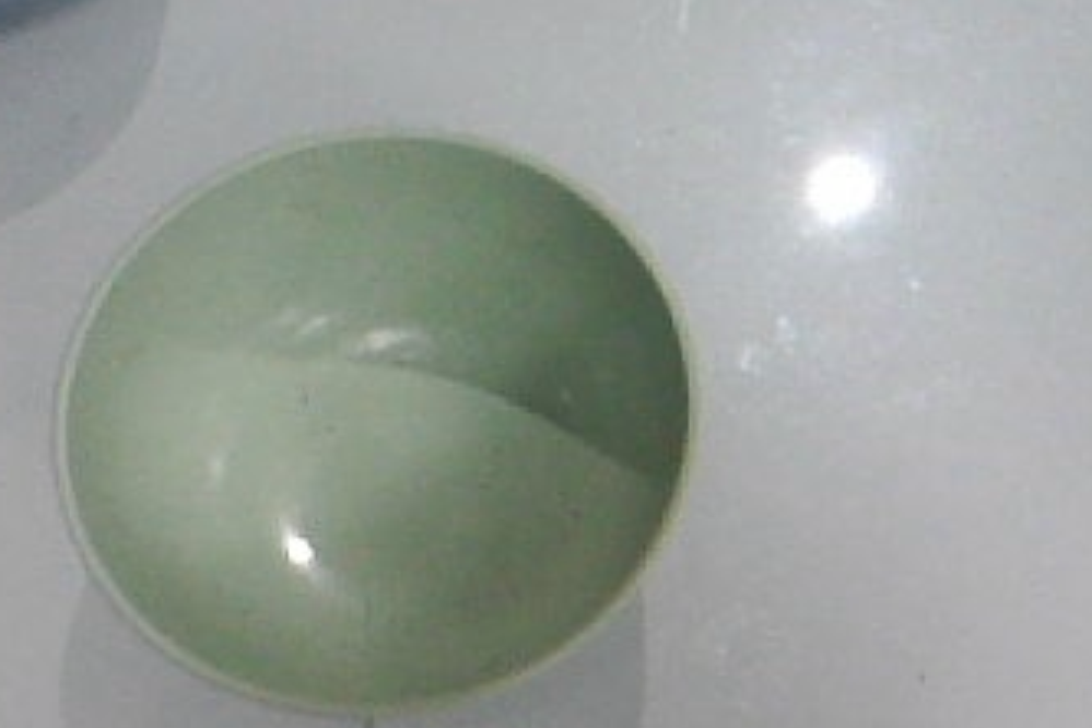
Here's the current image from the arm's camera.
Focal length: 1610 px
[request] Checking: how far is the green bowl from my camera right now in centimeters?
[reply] 39.5 cm
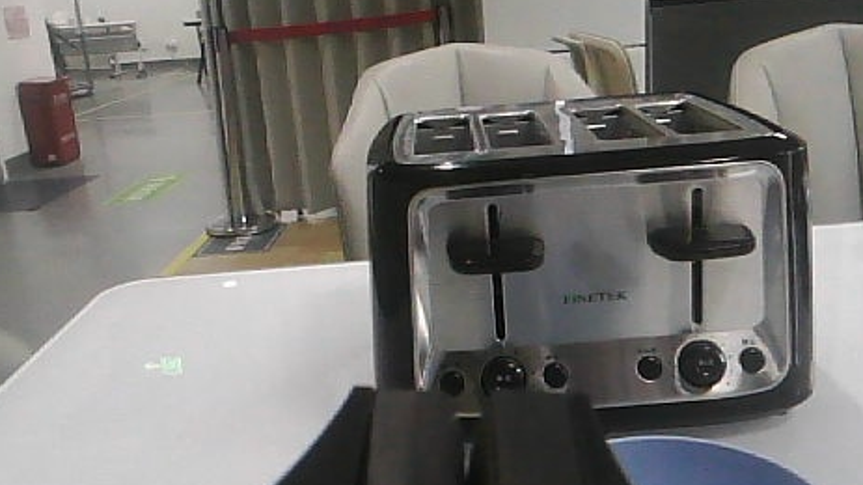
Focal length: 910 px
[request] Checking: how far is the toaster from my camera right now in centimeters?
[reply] 51.5 cm
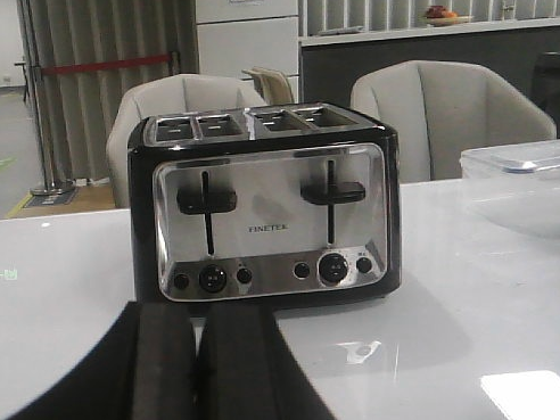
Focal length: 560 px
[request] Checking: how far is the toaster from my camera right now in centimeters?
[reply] 51.4 cm
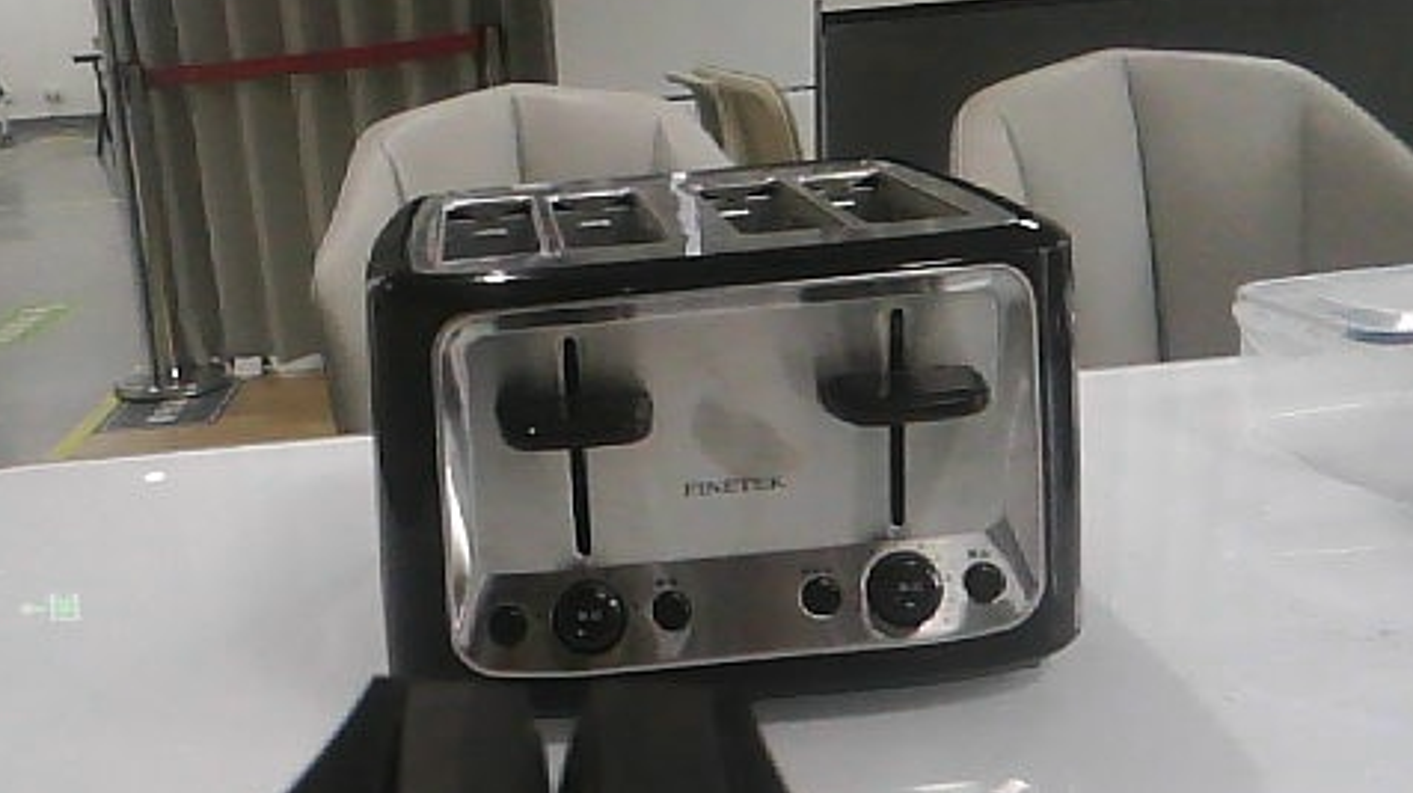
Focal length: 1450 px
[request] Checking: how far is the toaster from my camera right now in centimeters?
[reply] 51.4 cm
